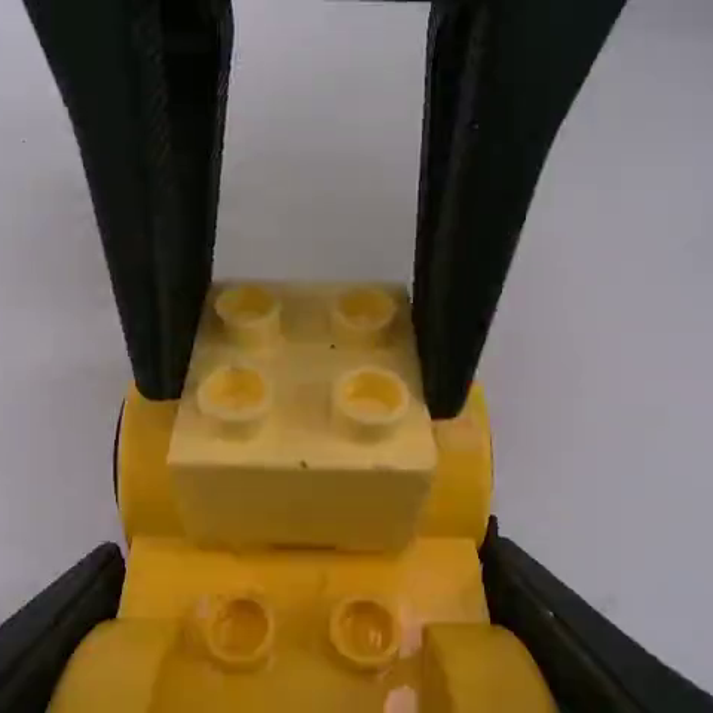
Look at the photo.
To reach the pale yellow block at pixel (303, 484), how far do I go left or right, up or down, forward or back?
Left 0.0 cm, up 2.9 cm, back 1.4 cm.
